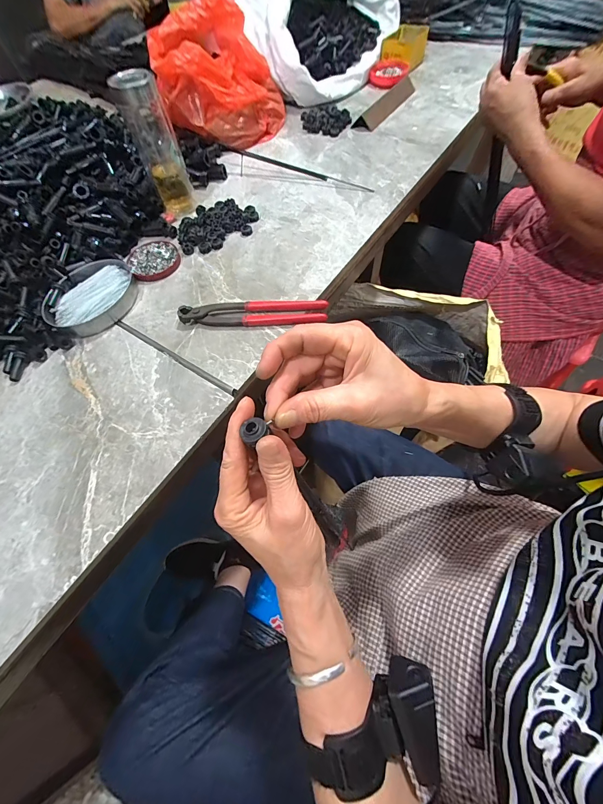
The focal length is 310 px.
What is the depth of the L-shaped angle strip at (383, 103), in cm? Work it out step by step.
Edge pixels: (352, 128), (409, 77)
Physical span parallel to the image plane ~ 17.1 cm
Apparent span = sqrt((409 - 352)**2 + (128 - 77)**2) = 76 px
Depth = focal length * physical span / apparent span = 310 * 17.1 / 76 = 69.8 cm
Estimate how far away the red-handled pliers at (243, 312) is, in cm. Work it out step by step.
Edge pixels: (177, 316), (326, 312)
Physical span parallel to the image plane ~ 20.6 cm
Apparent span = sqrt((326 - 177)**2 + (316 - 312)**2) = 149 px
Depth = focal length * physical span / apparent span = 310 * 20.6 / 149 = 42.9 cm
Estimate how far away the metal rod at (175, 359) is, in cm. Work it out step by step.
Edge pixels: (118, 322), (236, 395)
Physical span parallel to the image plane ~ 18.6 cm
Apparent span = sqrt((236 - 118)**2 + (395 - 322)**2) = 139 px
Depth = focal length * physical span / apparent span = 310 * 18.6 / 139 = 41.5 cm
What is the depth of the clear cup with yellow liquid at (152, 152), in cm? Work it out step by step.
Edge pixels: (123, 70), (191, 212)
Physical span parallel to the image plane ~ 25.3 cm
Apparent span = sqrt((191 - 123)**2 + (212 - 70)**2) = 157 px
Depth = focal length * physical span / apparent span = 310 * 25.3 / 157 = 50.0 cm
